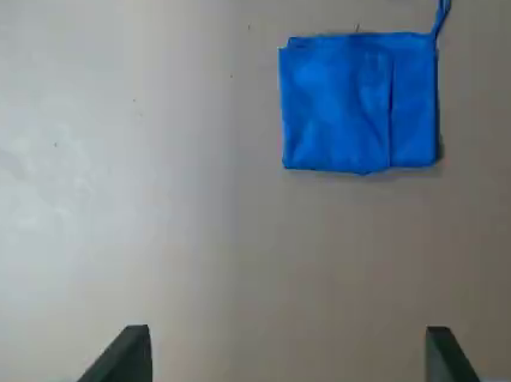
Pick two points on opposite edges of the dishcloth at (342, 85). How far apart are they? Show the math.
True size ≈ 17.2 cm
Endpoints: (279, 89), (438, 81)
Size in pixels = √((438 - 279)² + (89 - 81)²) = 159 px
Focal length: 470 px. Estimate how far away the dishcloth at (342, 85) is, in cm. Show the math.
Depth = focal length · true size / size in pixels = 470 · 17.2 / 159 = 50.8 cm
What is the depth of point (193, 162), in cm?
53.8
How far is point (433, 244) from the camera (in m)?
0.54
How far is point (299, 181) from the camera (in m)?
0.54
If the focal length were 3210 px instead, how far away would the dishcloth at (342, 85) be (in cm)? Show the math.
Depth = focal length · true size / size in pixels = 3210 · 17.2 / 159 = 347.2 cm
